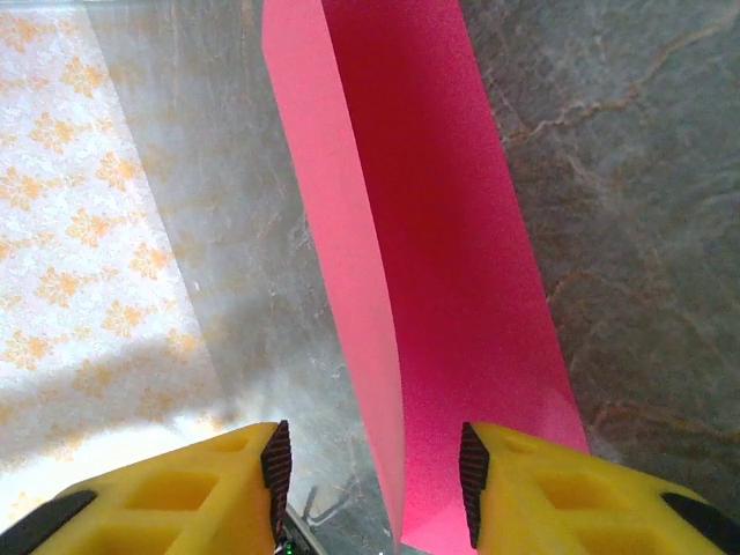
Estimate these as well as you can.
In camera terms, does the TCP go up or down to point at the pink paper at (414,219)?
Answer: up
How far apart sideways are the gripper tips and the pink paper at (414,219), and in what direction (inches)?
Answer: right: 0.4
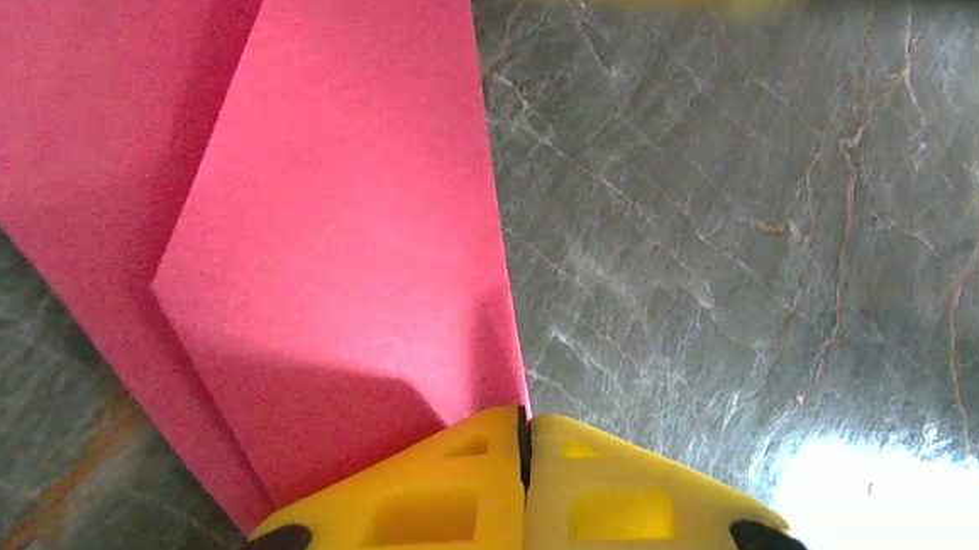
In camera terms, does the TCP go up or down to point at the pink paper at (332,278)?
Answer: up
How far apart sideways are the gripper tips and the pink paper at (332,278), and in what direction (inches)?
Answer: left: 1.0
